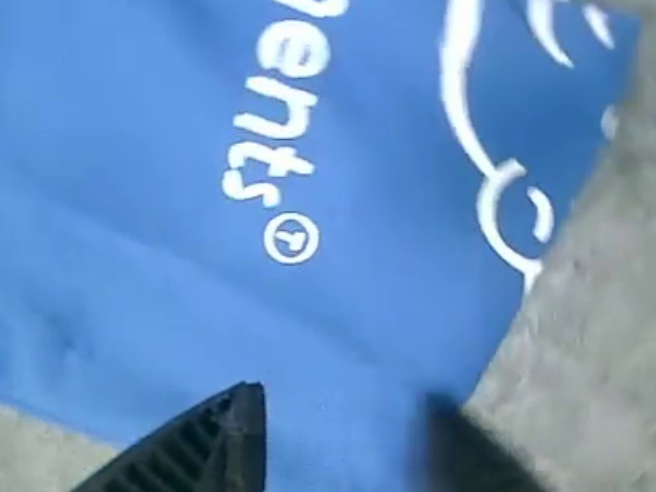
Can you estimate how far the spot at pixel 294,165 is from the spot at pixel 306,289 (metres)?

Around 0.035 metres, point to point.

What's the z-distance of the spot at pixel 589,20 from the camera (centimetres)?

19.0 centimetres, roughly.

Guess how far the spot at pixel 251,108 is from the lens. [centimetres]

I'd estimate 19.4 centimetres.

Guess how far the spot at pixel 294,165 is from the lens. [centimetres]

Around 19.8 centimetres.

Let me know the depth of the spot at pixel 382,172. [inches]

Estimated at 7.8 inches.

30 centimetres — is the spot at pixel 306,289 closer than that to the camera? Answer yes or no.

yes

